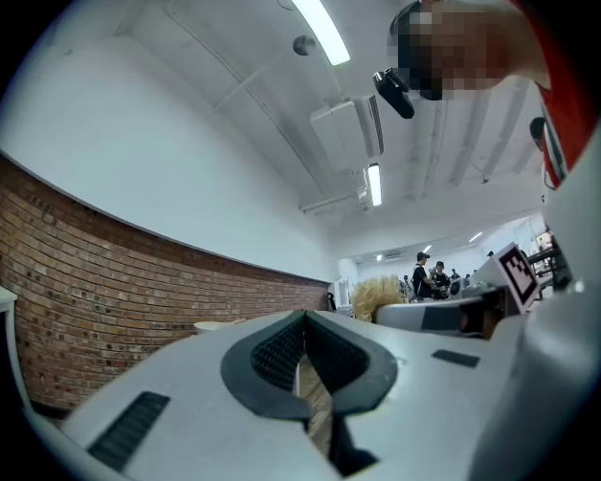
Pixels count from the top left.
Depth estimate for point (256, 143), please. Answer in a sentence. Point (256, 143) is at a depth of 1.92 m.
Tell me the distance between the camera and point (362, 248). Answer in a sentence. The camera's distance to point (362, 248) comes out to 3.84 m.
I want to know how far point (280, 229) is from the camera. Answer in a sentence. The z-distance from the camera to point (280, 229) is 2.16 m.
